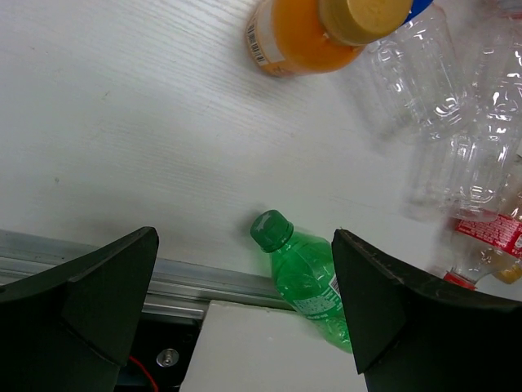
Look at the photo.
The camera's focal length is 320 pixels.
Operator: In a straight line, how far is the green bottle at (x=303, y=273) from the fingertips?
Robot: Close to 12.2 cm.
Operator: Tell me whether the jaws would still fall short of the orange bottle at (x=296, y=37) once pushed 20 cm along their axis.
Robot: No.
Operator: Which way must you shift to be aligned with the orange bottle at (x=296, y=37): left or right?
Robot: Should be right.
